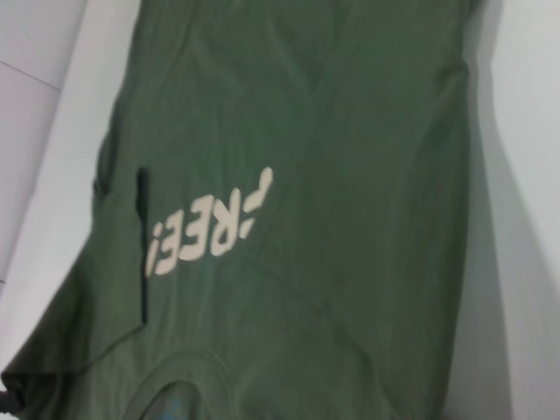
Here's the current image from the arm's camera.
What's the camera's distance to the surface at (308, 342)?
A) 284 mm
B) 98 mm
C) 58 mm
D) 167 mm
A) 284 mm
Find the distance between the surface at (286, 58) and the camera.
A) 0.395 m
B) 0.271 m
A) 0.395 m
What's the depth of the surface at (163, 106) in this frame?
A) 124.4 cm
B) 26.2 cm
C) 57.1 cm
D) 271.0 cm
C) 57.1 cm
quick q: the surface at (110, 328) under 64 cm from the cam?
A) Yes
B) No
A) Yes
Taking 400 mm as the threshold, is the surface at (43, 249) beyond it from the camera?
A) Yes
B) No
A) Yes
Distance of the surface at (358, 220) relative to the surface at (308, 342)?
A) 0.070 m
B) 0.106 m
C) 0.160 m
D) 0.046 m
A) 0.070 m
